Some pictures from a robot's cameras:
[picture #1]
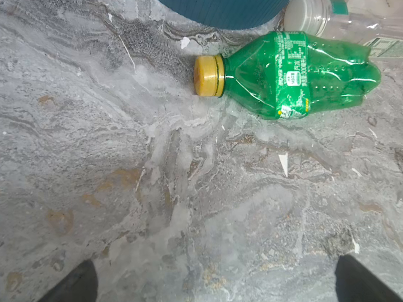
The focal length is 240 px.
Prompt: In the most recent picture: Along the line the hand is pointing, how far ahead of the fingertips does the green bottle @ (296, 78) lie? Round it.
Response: 13 cm

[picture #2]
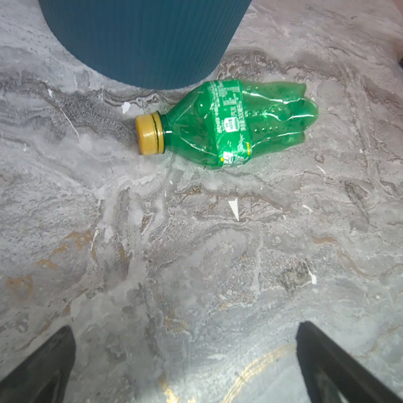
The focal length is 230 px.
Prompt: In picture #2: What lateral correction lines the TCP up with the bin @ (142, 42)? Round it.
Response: 3 cm left

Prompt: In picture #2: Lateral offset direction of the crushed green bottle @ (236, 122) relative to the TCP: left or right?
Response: right

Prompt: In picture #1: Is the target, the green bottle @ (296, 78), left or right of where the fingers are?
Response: right

